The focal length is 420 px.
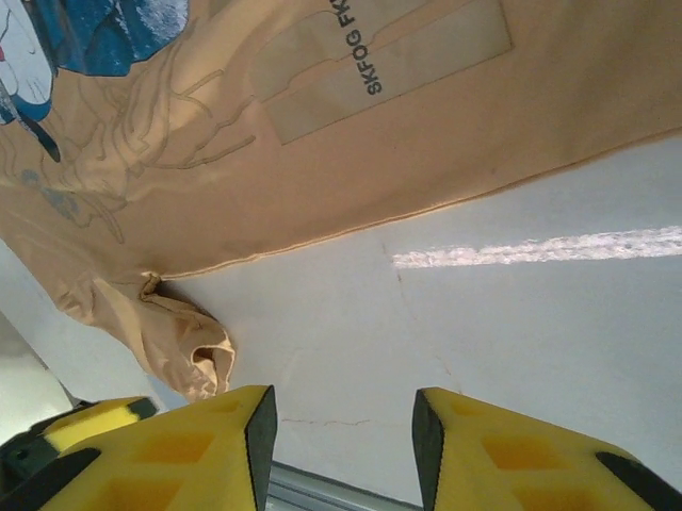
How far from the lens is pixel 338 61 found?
0.484 feet

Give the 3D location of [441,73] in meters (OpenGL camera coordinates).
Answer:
(0.033, 0.058, -0.133)

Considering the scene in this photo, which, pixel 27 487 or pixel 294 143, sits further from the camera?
pixel 294 143

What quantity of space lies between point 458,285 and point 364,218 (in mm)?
49

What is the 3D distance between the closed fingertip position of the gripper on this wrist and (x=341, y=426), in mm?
212

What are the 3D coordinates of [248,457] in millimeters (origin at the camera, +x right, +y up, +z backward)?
(-16, -35, -72)

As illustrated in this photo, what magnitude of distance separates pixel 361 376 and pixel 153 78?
0.191 meters

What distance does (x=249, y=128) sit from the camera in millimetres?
184

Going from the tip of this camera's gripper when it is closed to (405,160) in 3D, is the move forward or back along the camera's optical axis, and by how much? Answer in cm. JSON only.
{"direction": "forward", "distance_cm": 6.2}

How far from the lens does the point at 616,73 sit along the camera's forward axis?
0.367ft

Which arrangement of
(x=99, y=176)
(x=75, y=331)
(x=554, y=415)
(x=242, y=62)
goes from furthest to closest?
(x=75, y=331), (x=99, y=176), (x=554, y=415), (x=242, y=62)

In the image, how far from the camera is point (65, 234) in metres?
0.335

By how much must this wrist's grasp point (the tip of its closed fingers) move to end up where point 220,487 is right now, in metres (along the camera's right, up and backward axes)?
(-0.018, 0.002, 0.037)

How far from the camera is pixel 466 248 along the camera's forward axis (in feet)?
0.540

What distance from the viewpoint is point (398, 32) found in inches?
5.23

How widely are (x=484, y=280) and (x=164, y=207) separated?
18.4 cm

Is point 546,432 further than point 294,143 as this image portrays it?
No

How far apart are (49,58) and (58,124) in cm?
4.4

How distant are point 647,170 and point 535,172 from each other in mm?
30

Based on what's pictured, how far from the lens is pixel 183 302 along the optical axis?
298 millimetres

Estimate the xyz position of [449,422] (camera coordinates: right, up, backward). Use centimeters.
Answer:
(1.9, -2.9, -7.2)

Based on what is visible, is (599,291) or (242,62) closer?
(599,291)

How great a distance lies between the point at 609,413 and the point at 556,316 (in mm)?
53

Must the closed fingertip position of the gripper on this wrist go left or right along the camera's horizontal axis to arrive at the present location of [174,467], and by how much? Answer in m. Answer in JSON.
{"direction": "left", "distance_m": 0.025}

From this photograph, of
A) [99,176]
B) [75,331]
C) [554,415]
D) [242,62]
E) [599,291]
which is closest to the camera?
[599,291]

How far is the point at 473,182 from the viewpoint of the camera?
14.8 cm

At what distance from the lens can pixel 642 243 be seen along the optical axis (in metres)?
0.131
